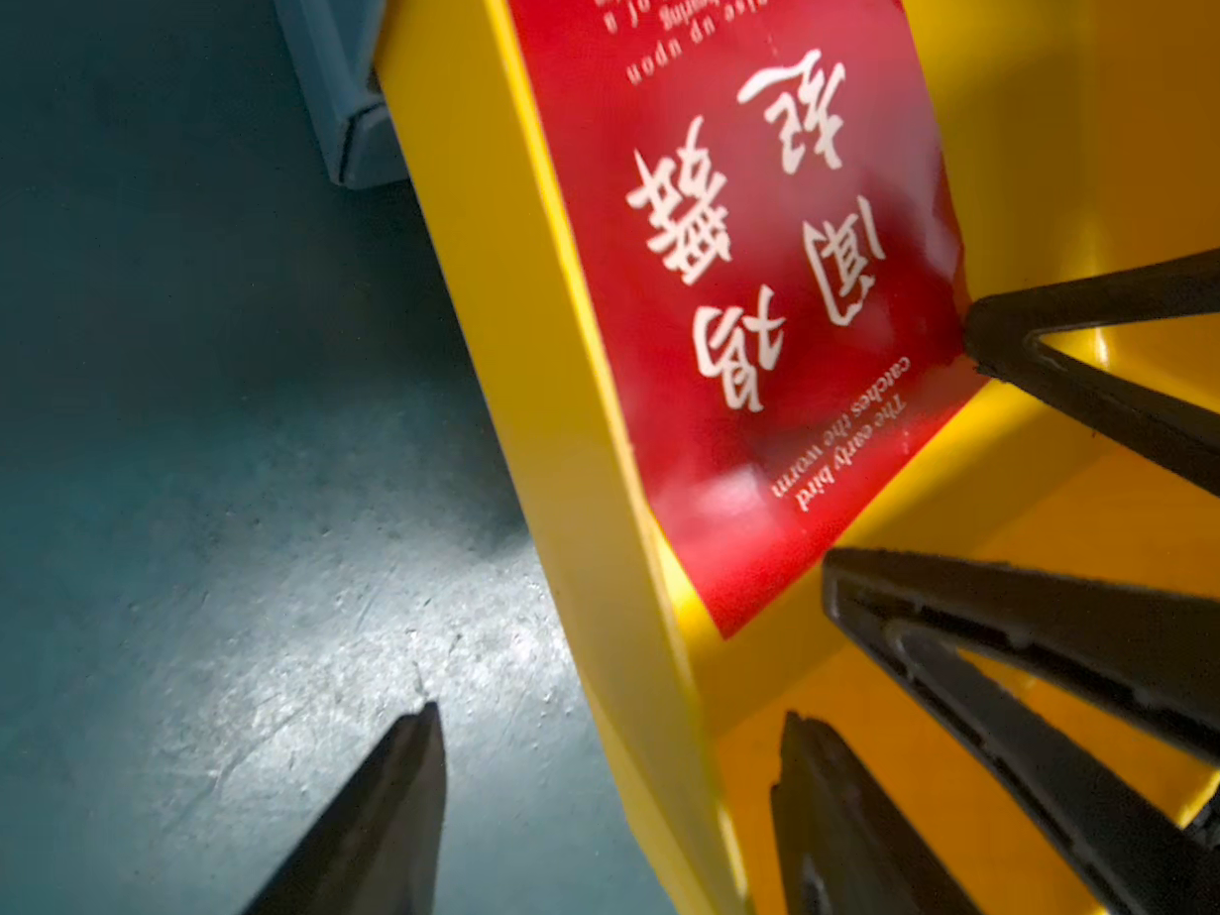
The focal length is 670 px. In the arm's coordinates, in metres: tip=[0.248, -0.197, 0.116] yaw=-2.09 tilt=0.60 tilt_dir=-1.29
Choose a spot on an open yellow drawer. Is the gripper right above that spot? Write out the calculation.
Open yellow drawer: pixel (497, 270)
Going straight down, the gripper lands at: (458, 555)
Error right in the image ≈ -0.017 m, ignoring height (the point only appears right of the landing spot because of the viewpoint)
Error up in the image ≈ 0.064 m
Image right, in the arm's axes = (cos(yaw), sin(yaw)) = (cos(-2.09), sin(-2.09)) = (-0.496, -0.868)
Image up, in the arm's axes = (-sin(yaw), cos(yaw)) = (0.868, -0.496)
Move = error right × image right + error up × image up = -0.017 × (-0.496, -0.868) + 0.064 × (0.868, -0.496) = (0.064, -0.017) m
Target = tip + move = (0.248, -0.197) + (0.064, -0.017) = (0.312, -0.214) m
Length of the move = √(0.064² + (-0.017)²) = 0.066 m
Lined up (within 0.02 m)? 0.066 ≥ 0.02, so no
